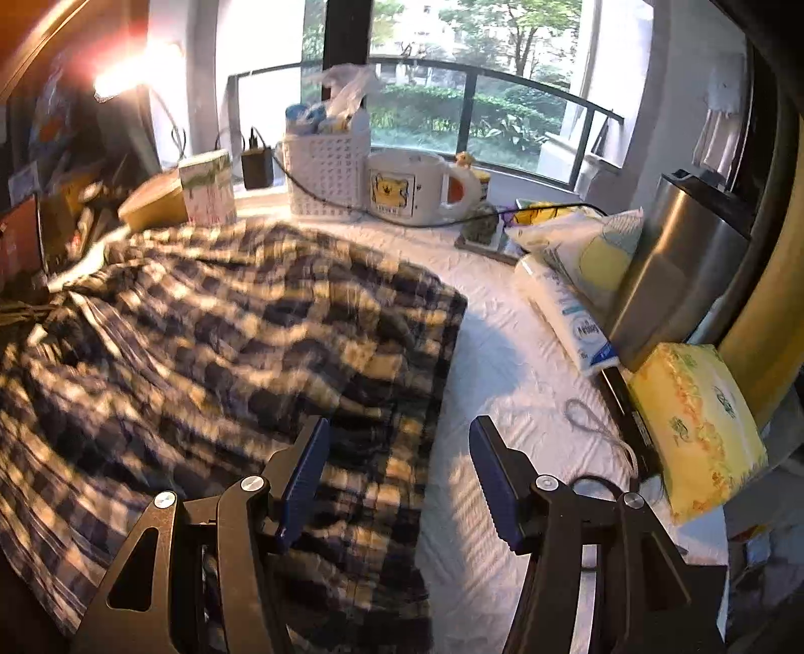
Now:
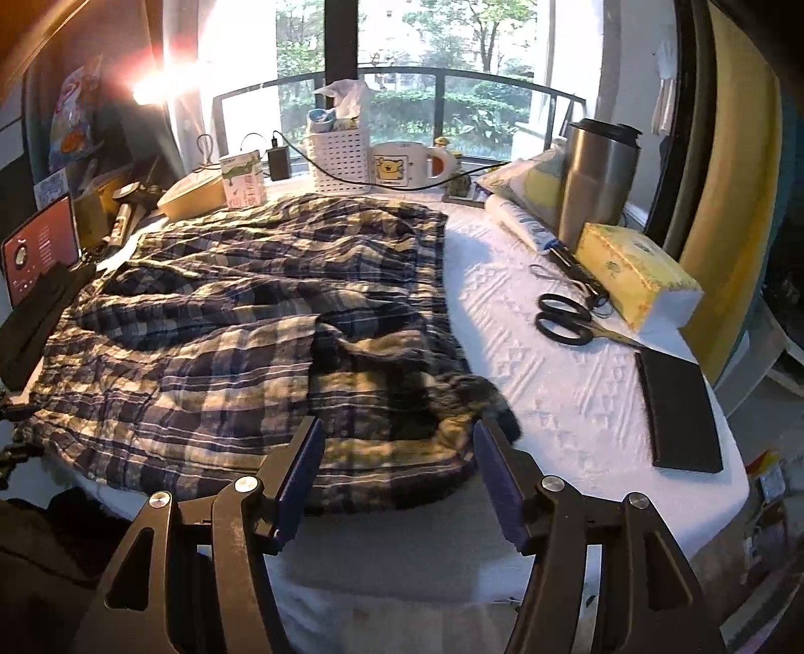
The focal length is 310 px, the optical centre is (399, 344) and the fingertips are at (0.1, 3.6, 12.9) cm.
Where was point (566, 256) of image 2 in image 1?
[620, 392]
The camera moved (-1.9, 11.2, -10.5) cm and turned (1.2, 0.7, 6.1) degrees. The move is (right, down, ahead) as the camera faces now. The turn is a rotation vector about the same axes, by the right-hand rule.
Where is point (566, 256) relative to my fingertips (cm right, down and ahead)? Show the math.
Same point in image 1: (620, 392)
Lens distortion: too large to triangulate
Depth by eye ~ 28.2 cm
Right of the camera ~ 17.5 cm
Down from the camera ~ -9.2 cm
Offset = (right, down, depth) - fingertips = (17.5, -9.2, 28.2) - (0.1, 3.6, 12.9) = (17.4, -12.8, 15.3) cm
Between the fingers? no
